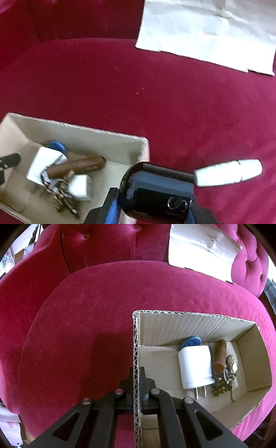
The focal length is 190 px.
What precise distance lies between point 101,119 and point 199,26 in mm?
280

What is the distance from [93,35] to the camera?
48.6cm

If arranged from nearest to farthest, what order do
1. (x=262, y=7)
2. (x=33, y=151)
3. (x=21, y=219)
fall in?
(x=21, y=219) < (x=33, y=151) < (x=262, y=7)

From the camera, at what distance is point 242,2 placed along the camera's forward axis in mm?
294

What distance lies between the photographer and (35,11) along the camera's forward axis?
48.3 cm

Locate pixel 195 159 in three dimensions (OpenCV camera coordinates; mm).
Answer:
(74, 60, 232)

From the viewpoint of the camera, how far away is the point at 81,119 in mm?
291

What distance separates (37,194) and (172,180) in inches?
8.22

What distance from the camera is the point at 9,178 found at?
0.23 m

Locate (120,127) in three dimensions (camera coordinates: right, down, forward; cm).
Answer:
(-2.6, 2.2, 27.4)

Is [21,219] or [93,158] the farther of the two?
[93,158]

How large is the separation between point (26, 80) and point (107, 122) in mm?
257

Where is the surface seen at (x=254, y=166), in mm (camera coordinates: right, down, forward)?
(143, 62, 194)

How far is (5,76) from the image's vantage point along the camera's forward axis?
0.42 m

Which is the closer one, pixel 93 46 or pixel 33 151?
pixel 33 151

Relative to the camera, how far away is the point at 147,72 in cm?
34.7

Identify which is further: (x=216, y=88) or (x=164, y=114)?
(x=216, y=88)

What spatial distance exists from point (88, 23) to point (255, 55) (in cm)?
42.0

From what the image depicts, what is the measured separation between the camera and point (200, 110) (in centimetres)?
28.0

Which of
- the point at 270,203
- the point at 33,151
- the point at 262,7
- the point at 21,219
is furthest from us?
the point at 262,7

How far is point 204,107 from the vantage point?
28.3 centimetres

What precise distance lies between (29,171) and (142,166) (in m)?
0.18

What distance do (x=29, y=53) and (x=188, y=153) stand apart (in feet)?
1.68
